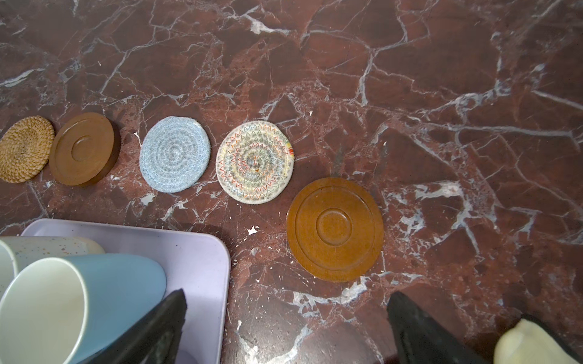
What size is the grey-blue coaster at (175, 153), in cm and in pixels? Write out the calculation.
Physical span ≈ 10.5 cm
Opposite edges: (170, 192), (179, 116)
Span in the image = sqrt((179 - 170)^2 + (192 - 116)^2) = 77 px
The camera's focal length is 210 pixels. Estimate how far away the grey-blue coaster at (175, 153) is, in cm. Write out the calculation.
Depth = focal length * physical span / span in the image = 210 * 10.5 / 77 = 28.6 cm
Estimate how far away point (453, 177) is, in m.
0.240
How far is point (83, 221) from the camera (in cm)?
27.8
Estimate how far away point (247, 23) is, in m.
0.328
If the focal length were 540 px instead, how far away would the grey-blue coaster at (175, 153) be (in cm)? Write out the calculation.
Depth = focal length * physical span / span in the image = 540 * 10.5 / 77 = 73.6 cm
